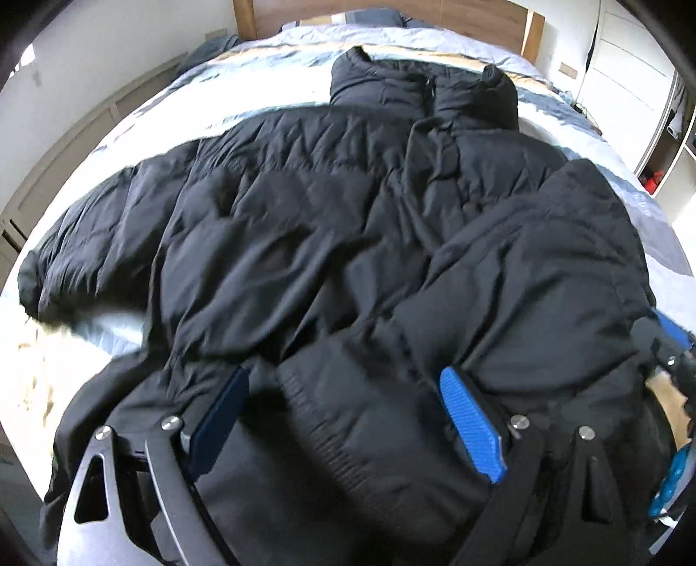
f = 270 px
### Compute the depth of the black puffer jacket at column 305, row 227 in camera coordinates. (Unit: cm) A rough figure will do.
It's roughly 17 centimeters from the lens.

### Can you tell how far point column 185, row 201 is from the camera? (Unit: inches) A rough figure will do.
8 inches, roughly.

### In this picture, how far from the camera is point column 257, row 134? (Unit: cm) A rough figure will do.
It's about 24 centimeters away.

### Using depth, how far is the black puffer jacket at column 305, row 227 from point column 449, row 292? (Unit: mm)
I get 100 millimeters.

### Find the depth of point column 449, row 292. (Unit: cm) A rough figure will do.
Maybe 13 centimeters.

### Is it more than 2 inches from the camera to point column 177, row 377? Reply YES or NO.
YES

